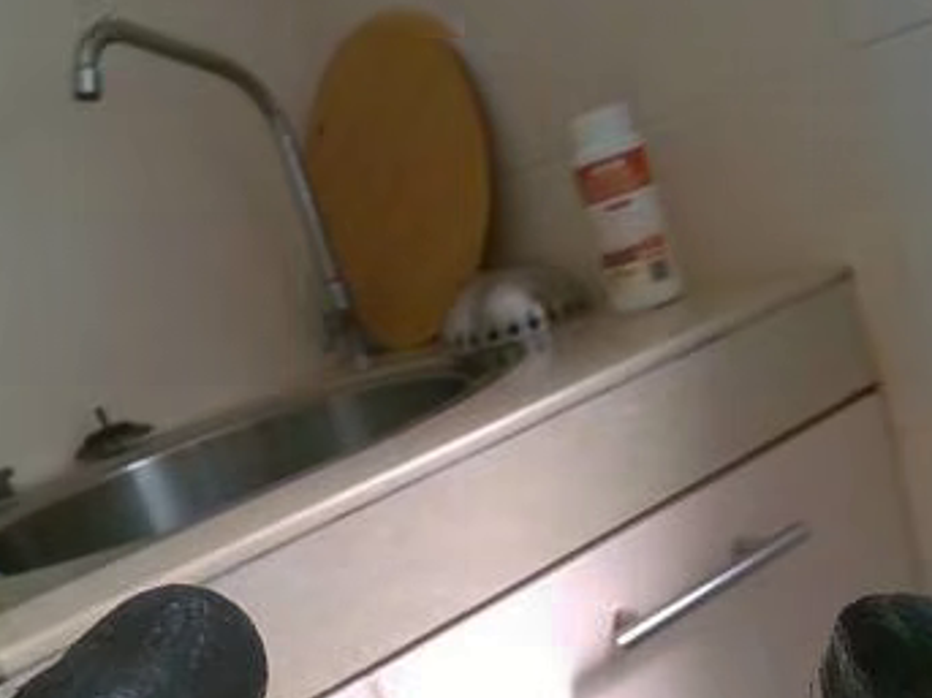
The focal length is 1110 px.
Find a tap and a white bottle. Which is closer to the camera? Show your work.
Tap: pixel (104, 33), depth ≈ 88.0 cm
White bottle: pixel (612, 164), depth ≈ 75.9 cm
Depths: 75.9 < 88.0
Closer to the camera: white bottle
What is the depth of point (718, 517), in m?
0.652
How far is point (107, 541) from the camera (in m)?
0.920
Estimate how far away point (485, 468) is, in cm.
55.7
